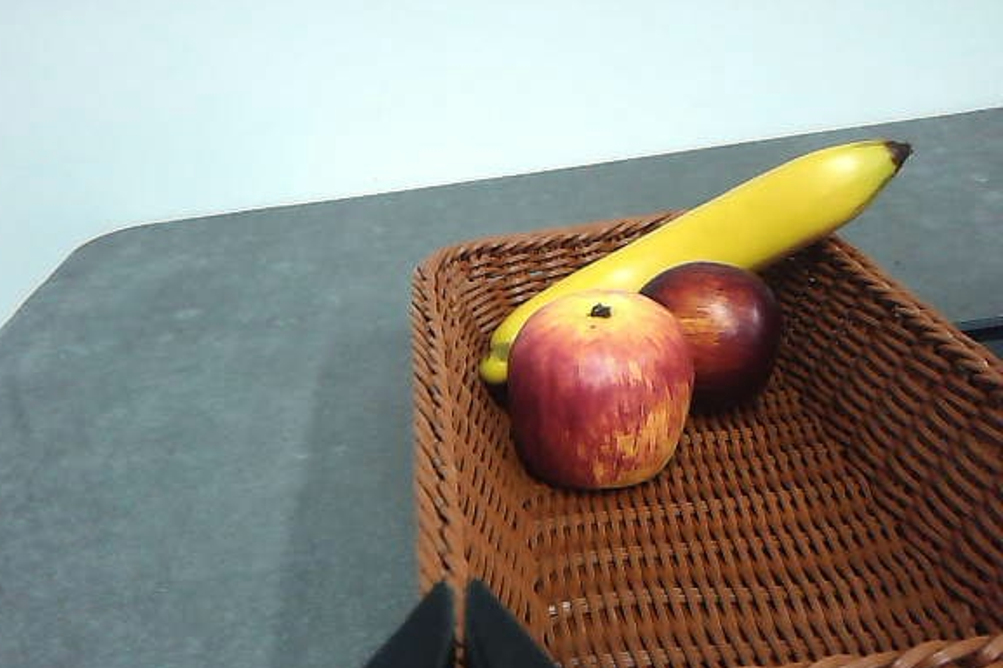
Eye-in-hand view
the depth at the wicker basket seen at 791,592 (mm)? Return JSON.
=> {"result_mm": 255}
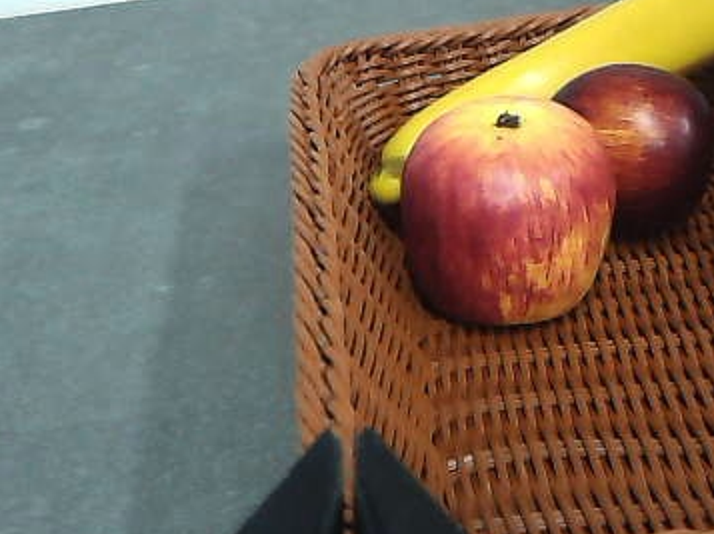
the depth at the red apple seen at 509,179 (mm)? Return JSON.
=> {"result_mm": 271}
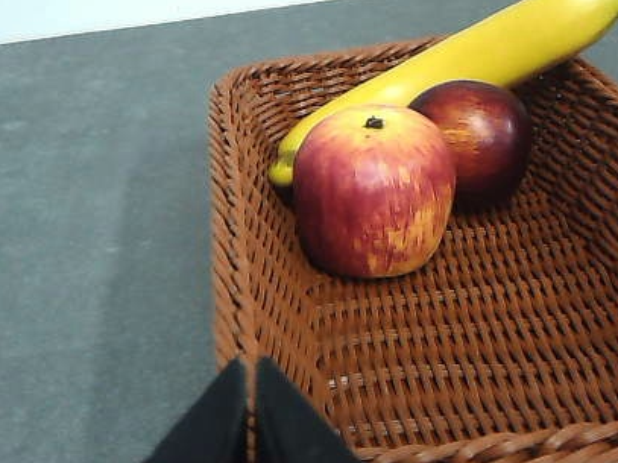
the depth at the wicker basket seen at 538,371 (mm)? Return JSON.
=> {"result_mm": 255}
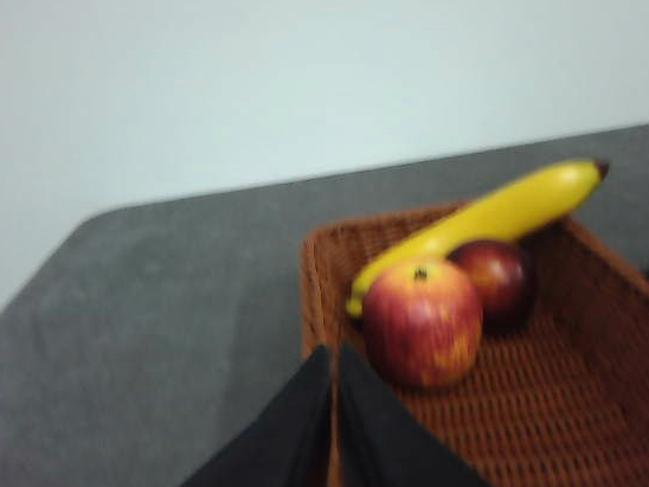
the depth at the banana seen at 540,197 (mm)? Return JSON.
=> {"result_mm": 361}
